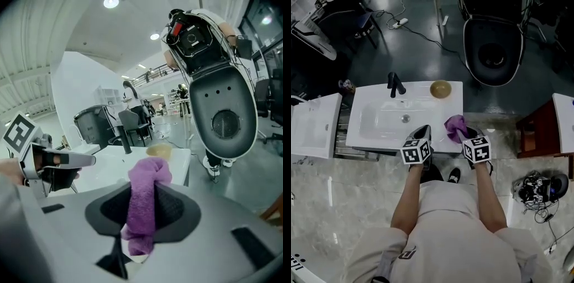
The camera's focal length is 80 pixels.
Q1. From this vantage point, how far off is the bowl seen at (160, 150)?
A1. 0.37 m

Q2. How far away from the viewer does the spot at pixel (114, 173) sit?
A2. 0.35 m

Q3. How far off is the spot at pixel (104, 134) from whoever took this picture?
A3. 1.35 m

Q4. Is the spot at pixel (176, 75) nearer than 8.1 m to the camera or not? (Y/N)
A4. Y

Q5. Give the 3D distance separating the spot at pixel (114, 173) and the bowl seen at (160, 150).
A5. 0.23 m

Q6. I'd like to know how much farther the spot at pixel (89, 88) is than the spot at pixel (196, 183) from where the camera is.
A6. 1.43 m

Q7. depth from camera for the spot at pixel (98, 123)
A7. 1.26 m

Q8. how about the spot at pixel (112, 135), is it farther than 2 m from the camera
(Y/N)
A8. N

